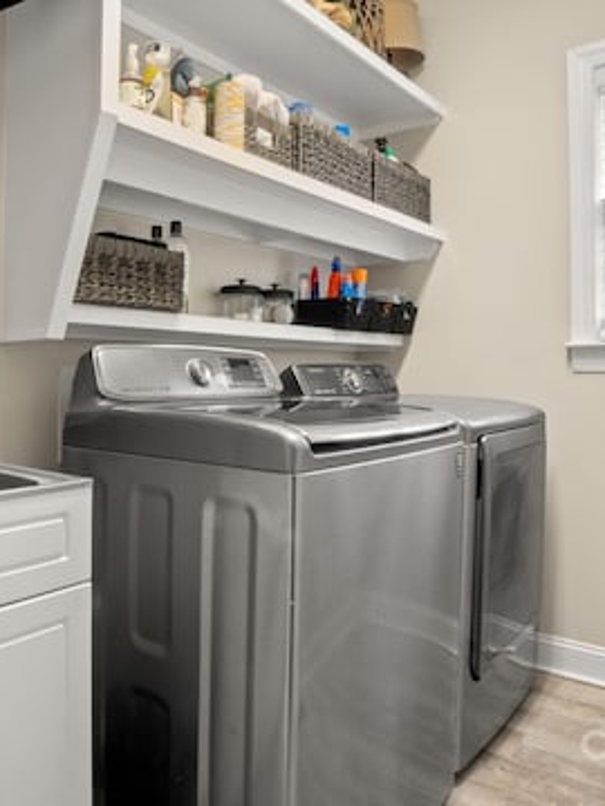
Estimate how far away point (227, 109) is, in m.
1.89
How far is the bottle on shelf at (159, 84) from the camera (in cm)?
175.3
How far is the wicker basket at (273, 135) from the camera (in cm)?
200.0
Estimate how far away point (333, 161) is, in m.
2.26
